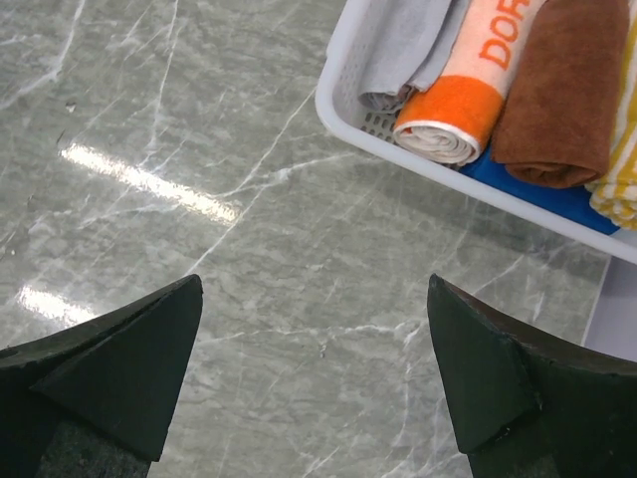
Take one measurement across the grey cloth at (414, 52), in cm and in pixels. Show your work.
Real size ≈ 6.9 cm
Endpoints: (377, 38), (445, 64)
Apparent size = √((445 − 377)² + (64 − 38)²) = 73 px
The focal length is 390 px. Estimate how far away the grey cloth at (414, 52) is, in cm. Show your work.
Distance = focal length × real size / apparent size = 390 × 6.9 / 73 = 36.9 cm
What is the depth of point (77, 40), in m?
0.415
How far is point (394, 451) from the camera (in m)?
0.398
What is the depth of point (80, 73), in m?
0.412
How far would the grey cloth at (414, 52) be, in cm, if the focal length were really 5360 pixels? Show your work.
Distance = focal length × real size / apparent size = 5360 × 6.9 / 73 = 506.6 cm
